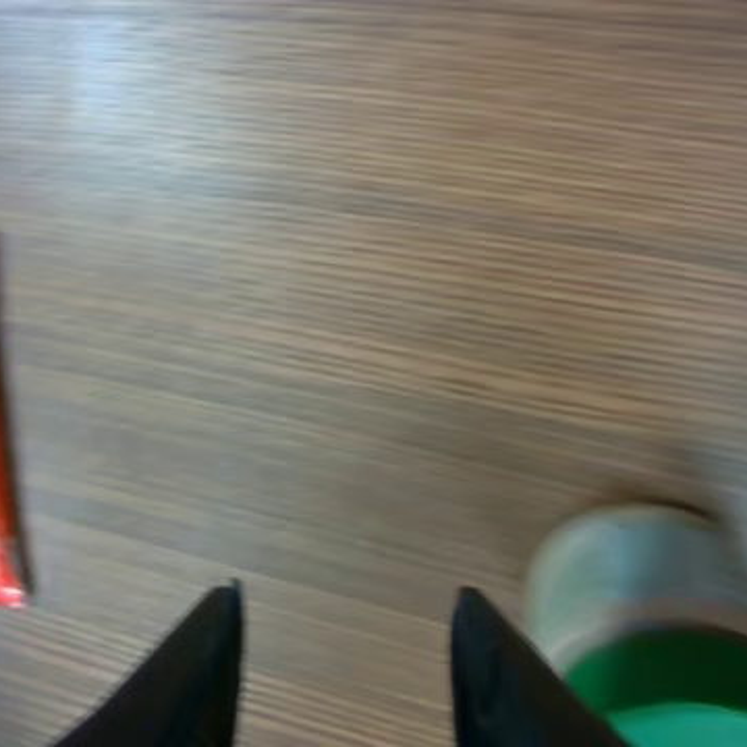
Q1. Could the gripper sweep through the whole right half of the photo and hit the smooth green plastic lid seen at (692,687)?
A1. yes

Q2. Suppose the gripper grabbed at its current spot and missed the smooth green plastic lid; from the camera's view, was the smooth green plastic lid to the left or right of the miss?
A2. right

